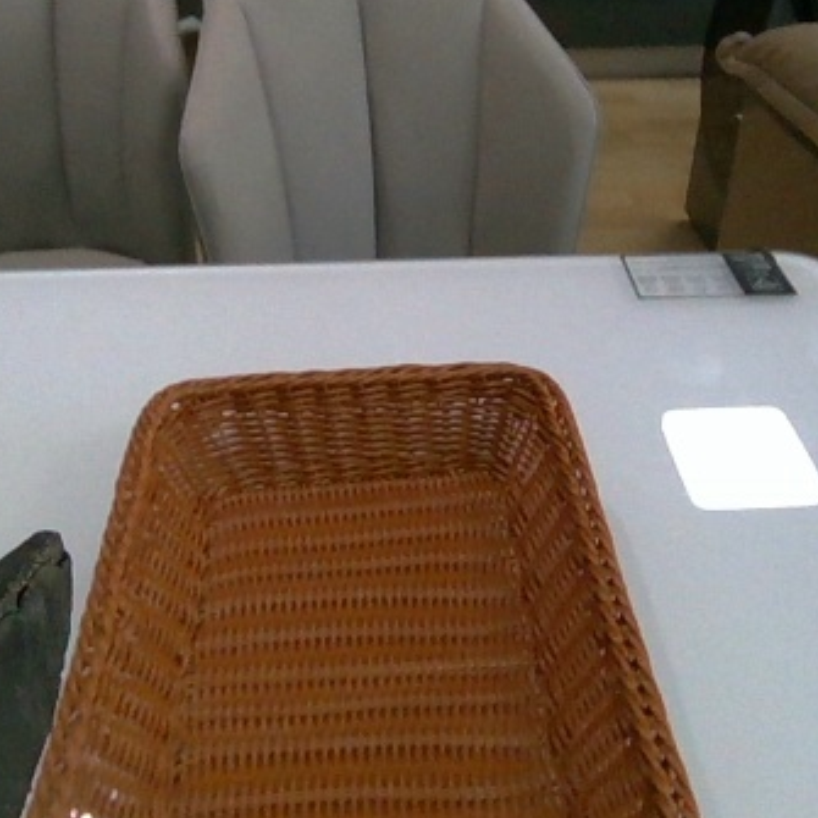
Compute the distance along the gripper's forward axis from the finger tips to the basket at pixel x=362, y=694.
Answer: about 0.240 meters
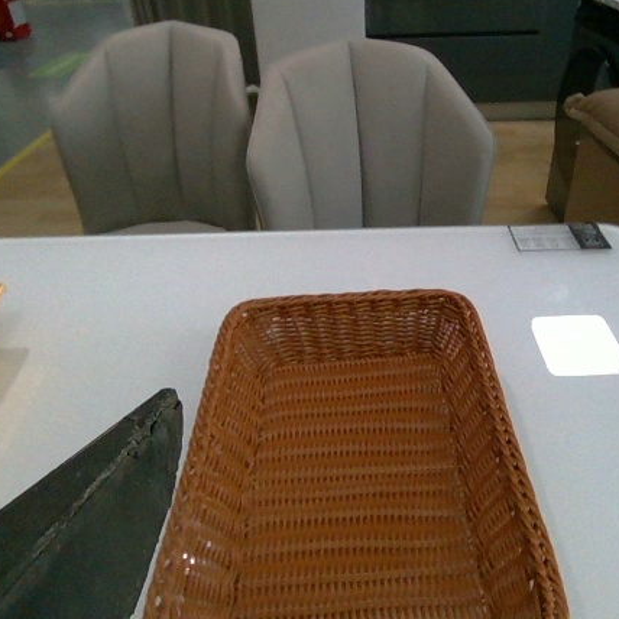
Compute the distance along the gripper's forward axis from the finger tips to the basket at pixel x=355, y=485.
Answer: about 0.241 meters
